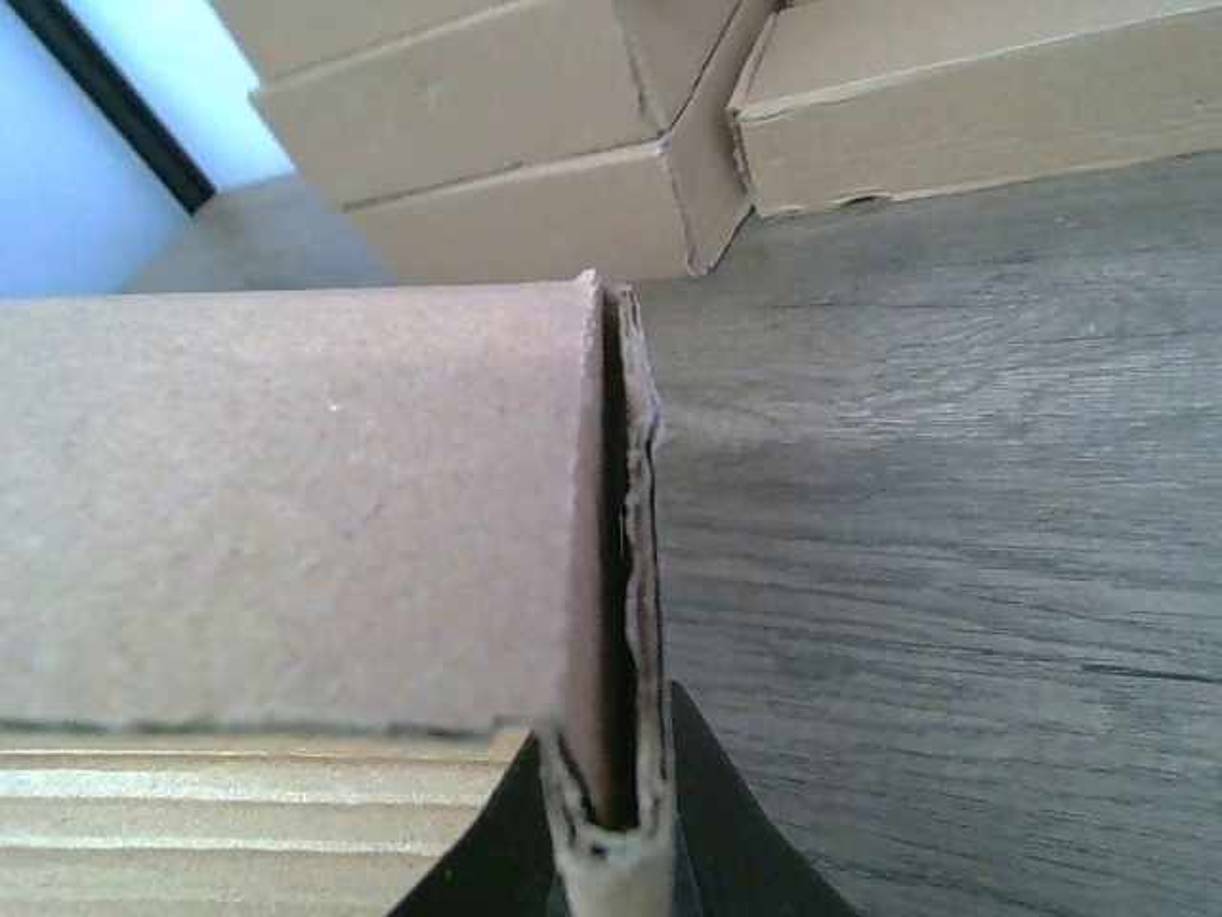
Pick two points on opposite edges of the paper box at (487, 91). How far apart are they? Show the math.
Real size ≈ 20.5 cm
Endpoints: (278, 137), (716, 41)
Size in pixels = √((716 - 278)² + (137 - 41)²) = 448 px
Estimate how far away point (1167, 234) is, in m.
0.25
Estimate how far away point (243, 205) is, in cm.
66.4
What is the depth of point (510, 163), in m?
0.32
